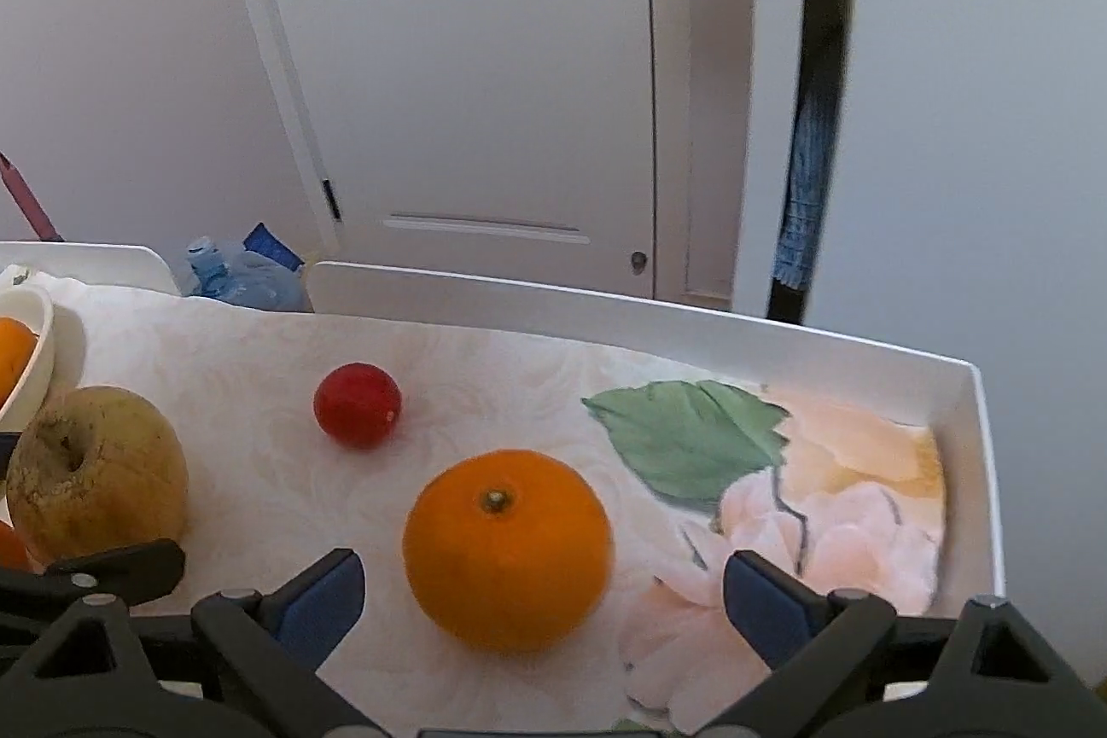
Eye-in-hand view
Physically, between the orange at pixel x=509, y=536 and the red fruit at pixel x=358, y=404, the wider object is the orange.
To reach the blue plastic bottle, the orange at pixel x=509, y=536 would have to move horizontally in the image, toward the left.
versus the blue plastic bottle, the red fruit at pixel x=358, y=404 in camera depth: closer
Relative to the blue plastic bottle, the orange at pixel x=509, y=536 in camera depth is closer.
